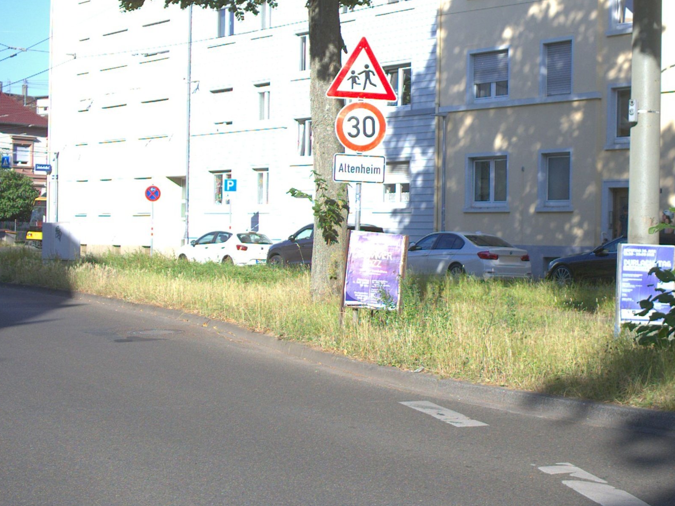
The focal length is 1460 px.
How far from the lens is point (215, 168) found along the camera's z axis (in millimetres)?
53616

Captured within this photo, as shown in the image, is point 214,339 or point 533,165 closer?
point 214,339

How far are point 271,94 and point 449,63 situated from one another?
10168 mm

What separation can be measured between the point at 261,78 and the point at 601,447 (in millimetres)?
42541

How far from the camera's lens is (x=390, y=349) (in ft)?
47.1

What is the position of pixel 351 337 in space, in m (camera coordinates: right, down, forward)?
(0.15, 0.89, 15.53)

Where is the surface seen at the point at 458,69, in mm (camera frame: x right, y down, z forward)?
(3511, -5304, 42307)

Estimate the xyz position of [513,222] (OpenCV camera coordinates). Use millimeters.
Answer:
(4880, -847, 40262)

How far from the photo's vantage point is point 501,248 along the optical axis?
34.4 m

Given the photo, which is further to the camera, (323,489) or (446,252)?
(446,252)

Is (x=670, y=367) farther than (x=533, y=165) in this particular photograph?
No

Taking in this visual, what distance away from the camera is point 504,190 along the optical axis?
40863 mm

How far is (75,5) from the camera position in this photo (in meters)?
63.9

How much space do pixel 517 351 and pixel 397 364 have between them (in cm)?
116

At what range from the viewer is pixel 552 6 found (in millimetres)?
38985

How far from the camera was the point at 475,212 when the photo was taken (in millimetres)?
41522

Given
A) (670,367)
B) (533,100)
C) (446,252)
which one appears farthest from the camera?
(533,100)

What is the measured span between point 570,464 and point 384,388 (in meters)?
4.17

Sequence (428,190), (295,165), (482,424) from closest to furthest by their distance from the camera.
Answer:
(482,424) → (428,190) → (295,165)

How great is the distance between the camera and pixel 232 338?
18054mm

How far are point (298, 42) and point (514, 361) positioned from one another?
37.3 meters

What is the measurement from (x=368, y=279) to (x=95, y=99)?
46.3m

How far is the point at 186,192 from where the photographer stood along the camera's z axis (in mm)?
56277
